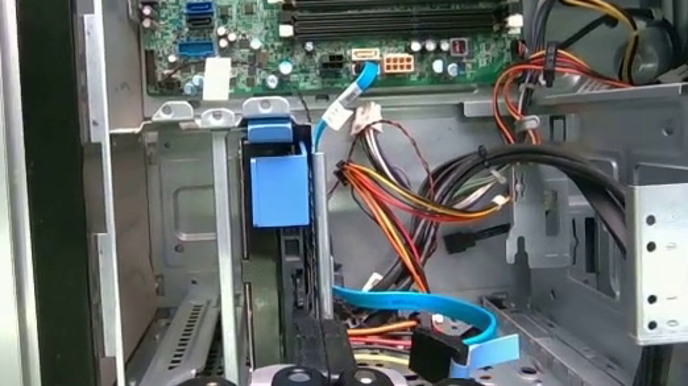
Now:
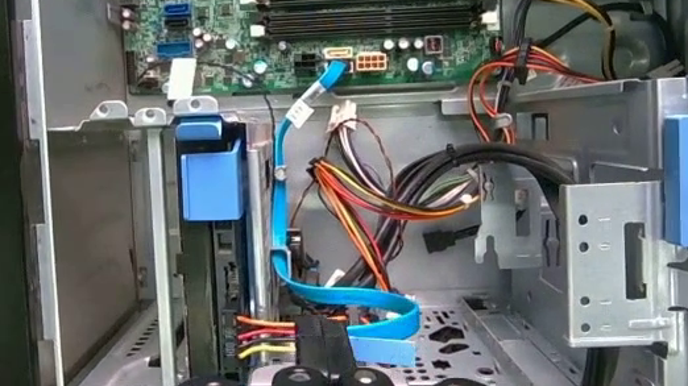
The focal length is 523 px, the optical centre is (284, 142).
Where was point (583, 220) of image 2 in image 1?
[651, 220]
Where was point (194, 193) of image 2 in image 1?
[264, 198]
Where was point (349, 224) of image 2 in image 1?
[388, 227]
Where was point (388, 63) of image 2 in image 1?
[414, 65]
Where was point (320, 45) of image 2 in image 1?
[345, 46]
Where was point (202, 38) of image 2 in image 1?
[227, 38]
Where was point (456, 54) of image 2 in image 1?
[479, 57]
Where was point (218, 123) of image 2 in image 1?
[288, 124]
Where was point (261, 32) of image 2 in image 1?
[290, 32]
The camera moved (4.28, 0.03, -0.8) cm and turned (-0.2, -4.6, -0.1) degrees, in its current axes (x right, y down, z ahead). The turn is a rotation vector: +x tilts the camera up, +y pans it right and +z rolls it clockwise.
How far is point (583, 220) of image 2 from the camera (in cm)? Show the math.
Same point in image 1: (651, 220)
Lens distortion: small
Without the rotation = (651, 220) rotated by (0.2, 4.6, 0.1) degrees = (717, 224)
Disparity in x = 717 - 583 = 134 px
Pixels from centre = 717 - 284 = 433 px
Depth = (focal length * move right - pixels from centre * move ahead) / disparity = (523 * 4.28 - 433 * (-0.8)) / 134 = (2238.44 - (-346.4)) / 134 = 2584.84 / 134 = 19.3 cm
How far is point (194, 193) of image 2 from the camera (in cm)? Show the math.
Same point in image 1: (264, 198)
Lens distortion: small
Without the rotation = (264, 198) rotated by (0.2, 4.6, 0.1) degrees = (306, 196)
Disparity in x = 306 - 194 = 112 px
Pixels from centre = 306 - 284 = 22 px
Depth = (focal length * move right - pixels from centre * move ahead) / disparity = (523 * 4.28 - 22 * (-0.8)) / 112 = (2238.44 - (-17.6)) / 112 = 2256.04 / 112 = 20.1 cm
